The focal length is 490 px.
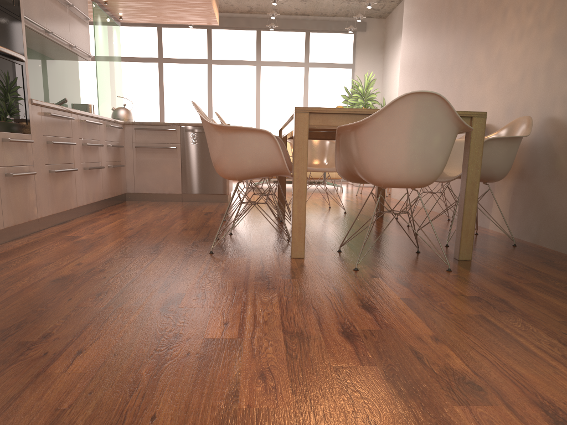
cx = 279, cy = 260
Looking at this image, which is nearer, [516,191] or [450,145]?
[450,145]

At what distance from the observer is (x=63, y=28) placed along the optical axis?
15.1ft

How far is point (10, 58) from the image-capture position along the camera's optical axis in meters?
3.00

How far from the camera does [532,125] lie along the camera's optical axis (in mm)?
3410

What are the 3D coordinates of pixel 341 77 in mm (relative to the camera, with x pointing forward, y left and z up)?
(10417, -1312, 3886)

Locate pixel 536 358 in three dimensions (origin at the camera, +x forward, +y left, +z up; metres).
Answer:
(1.42, -0.74, -0.29)

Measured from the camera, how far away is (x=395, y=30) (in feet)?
31.0

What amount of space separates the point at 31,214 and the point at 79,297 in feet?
5.65

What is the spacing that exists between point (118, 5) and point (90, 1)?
0.37 m

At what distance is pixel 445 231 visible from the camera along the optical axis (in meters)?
3.85

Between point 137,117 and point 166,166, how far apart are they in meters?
5.41

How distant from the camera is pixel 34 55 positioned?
16.0ft

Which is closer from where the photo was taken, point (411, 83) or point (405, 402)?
point (405, 402)

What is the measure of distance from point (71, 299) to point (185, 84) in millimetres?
9348

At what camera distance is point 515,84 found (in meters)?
3.65

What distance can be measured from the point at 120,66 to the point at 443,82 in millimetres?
5389

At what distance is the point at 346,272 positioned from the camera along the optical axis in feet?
7.95

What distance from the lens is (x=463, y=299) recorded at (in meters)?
2.01

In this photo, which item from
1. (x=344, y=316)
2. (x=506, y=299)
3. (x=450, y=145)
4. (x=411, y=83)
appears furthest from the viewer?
(x=411, y=83)

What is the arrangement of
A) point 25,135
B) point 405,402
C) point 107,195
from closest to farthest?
1. point 405,402
2. point 25,135
3. point 107,195

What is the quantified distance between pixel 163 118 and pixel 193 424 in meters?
10.2

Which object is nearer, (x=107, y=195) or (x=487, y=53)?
(x=487, y=53)

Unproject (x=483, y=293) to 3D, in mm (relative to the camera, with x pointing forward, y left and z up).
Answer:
(2105, -877, -143)
